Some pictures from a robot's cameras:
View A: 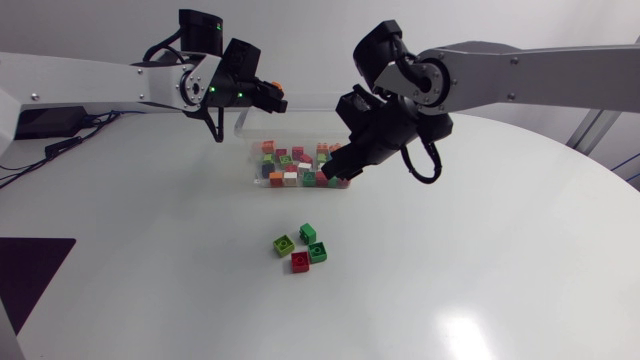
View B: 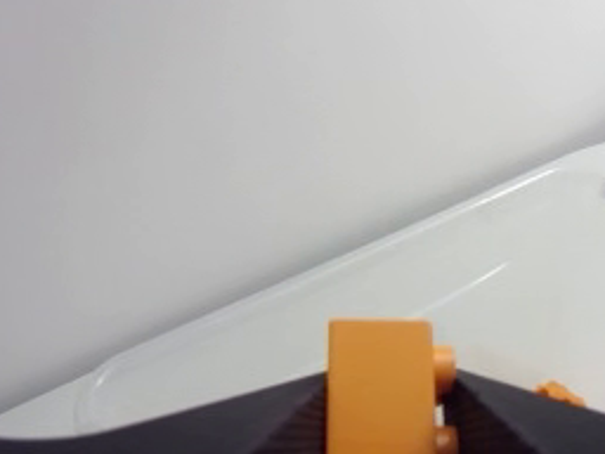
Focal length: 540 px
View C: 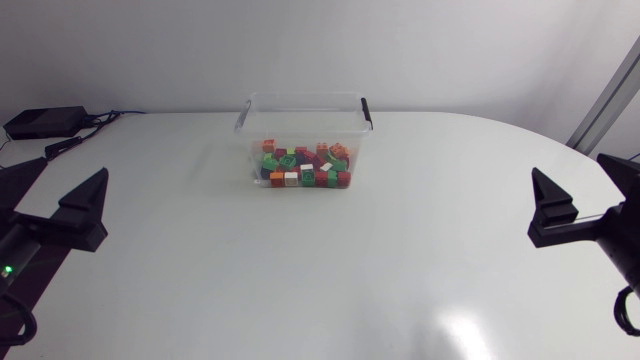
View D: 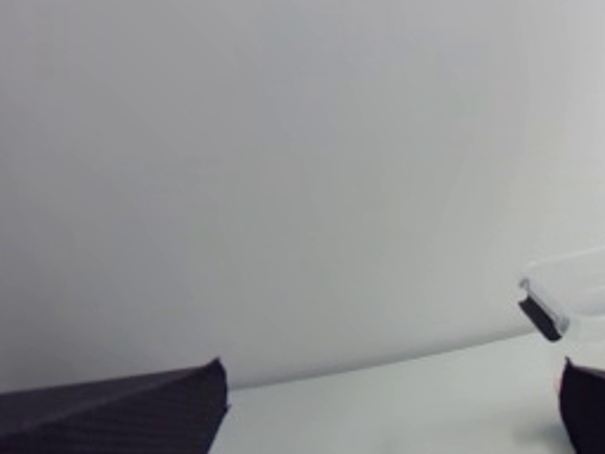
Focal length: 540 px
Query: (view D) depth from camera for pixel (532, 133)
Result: 72.0 centimetres
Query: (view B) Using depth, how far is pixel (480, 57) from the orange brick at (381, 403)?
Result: 53.5 centimetres
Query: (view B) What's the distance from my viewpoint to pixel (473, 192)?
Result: 62.3 centimetres
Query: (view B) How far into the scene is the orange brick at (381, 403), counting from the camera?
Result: 9.3 centimetres
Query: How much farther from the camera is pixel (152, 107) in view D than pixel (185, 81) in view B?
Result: 34.7 centimetres
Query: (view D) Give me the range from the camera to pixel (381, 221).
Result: 76.7 centimetres
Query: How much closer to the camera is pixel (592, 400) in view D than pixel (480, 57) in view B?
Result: 46.4 centimetres
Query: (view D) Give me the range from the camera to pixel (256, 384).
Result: 83.0 centimetres
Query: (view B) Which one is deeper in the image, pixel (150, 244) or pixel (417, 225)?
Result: pixel (417, 225)
